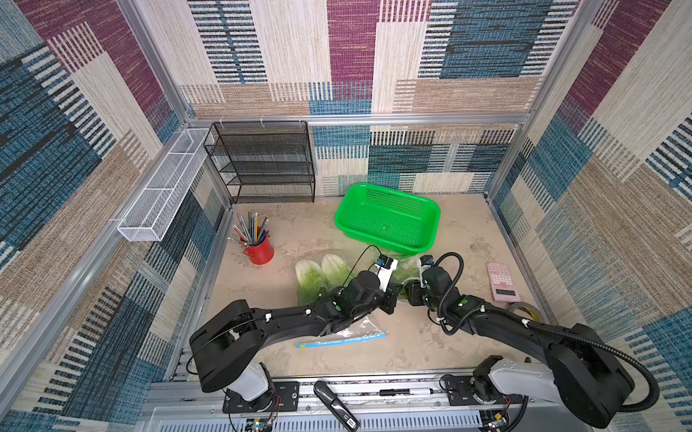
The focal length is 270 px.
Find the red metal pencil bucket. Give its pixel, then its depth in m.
(260, 254), 1.039 m
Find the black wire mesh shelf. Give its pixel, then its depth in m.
(257, 162), 1.114 m
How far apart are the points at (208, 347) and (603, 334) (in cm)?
94.6
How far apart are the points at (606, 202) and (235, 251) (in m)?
1.161
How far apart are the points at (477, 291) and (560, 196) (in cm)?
39.6
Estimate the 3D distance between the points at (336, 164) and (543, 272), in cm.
85.3
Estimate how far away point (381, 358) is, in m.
0.815
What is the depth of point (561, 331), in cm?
47.5
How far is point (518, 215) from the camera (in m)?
1.073
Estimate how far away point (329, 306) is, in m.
0.626
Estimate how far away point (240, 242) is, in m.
0.927
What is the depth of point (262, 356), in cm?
82.1
